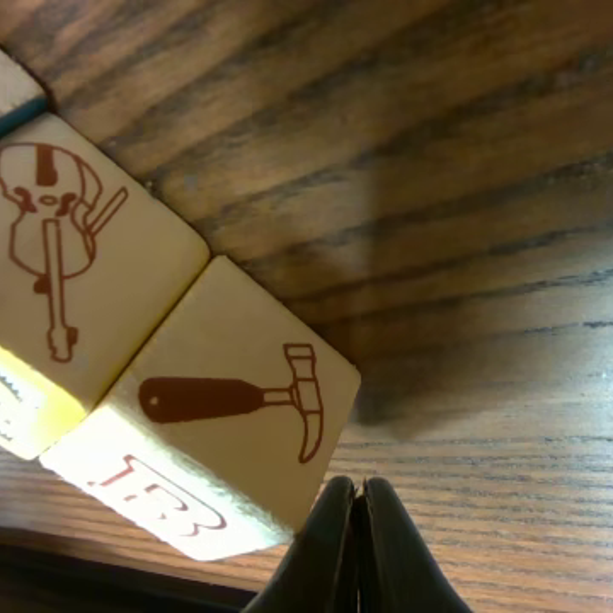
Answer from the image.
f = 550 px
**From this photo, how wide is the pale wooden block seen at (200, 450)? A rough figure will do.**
The pale wooden block seen at (200, 450): about 31 millimeters.

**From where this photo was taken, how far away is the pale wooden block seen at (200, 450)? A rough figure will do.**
That's 71 millimeters.

